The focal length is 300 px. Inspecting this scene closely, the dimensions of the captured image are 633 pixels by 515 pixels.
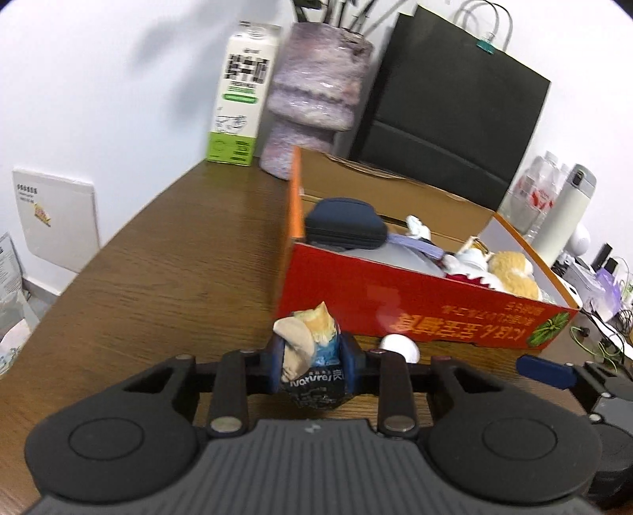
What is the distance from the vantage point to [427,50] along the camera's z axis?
0.312 meters

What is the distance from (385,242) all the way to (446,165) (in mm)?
252

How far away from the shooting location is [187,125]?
0.492 meters

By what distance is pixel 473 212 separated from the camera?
0.407m

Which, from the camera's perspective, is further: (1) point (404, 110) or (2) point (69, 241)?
(2) point (69, 241)

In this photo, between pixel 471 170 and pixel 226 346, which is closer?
pixel 226 346

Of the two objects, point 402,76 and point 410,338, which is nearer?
point 410,338

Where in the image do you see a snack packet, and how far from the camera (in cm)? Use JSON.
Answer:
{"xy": [313, 380], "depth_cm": 12.6}

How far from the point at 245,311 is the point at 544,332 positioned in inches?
12.04

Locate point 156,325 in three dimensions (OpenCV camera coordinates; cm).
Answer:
(-10.7, 4.1, 17.8)

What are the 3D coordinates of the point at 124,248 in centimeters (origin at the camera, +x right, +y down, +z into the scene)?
(-16.9, -1.5, 22.6)

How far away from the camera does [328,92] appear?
1.126 feet

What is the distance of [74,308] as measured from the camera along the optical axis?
161 millimetres

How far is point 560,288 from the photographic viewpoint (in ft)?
0.867

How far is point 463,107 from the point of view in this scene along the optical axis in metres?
0.352

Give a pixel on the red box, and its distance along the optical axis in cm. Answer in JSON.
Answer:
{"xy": [415, 301], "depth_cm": 19.6}

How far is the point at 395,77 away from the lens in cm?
33.7

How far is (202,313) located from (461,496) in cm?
19.5

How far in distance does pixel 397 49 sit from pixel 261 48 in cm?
19.0
